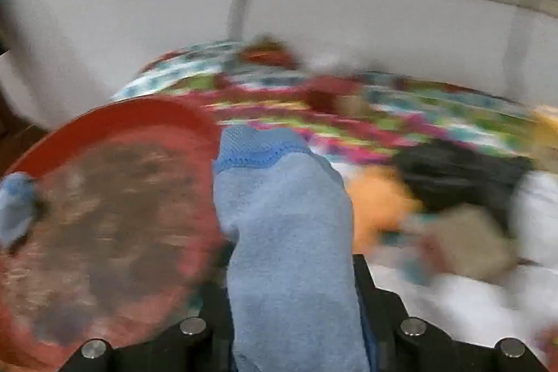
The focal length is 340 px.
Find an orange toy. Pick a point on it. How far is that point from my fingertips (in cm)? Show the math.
Where the fingertips would meet: pixel (304, 265), depth ≈ 12.9 cm
Orange toy: pixel (382, 201), depth ≈ 20.8 cm
Ahead = object depth - fingertip depth = 20.8 - 12.9 = 7.9 cm
Right of the fingertips ≈ 5.0 cm
Down from the fingertips ≈ -1.9 cm
Distance = sqrt(ahead^2 + right^2 + down^2) = sqrt(7.9^2 + 5.0^2 + (-1.9)^2) = 9.5 cm
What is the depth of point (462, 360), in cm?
6.7
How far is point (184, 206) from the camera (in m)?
0.28
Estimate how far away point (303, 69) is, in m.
0.42
